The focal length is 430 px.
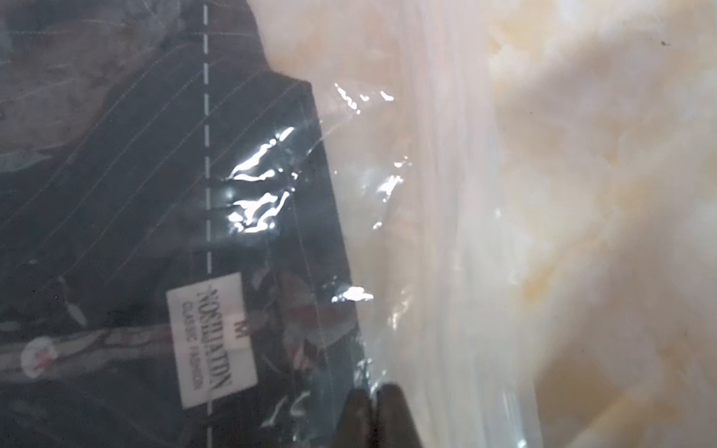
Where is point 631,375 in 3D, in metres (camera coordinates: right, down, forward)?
(0.099, 0.051, 0.163)

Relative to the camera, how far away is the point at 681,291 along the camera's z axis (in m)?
0.169

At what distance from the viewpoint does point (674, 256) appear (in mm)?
170

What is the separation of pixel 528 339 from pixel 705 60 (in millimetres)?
146

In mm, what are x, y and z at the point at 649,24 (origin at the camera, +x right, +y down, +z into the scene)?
(134, -86, 186)

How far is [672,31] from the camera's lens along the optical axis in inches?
7.33

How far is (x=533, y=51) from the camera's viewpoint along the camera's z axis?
7.04 inches

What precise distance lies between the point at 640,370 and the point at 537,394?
41mm

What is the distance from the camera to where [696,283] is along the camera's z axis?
0.170 m

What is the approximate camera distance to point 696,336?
0.167m

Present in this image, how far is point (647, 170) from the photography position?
175 millimetres

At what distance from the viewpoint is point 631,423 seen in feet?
0.528

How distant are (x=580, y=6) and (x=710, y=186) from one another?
0.297 ft

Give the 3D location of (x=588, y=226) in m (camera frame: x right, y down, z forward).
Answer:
(0.091, 0.000, 0.170)

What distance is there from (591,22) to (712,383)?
0.143 meters

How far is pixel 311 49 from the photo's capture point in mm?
166

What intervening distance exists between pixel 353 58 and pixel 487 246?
0.284ft
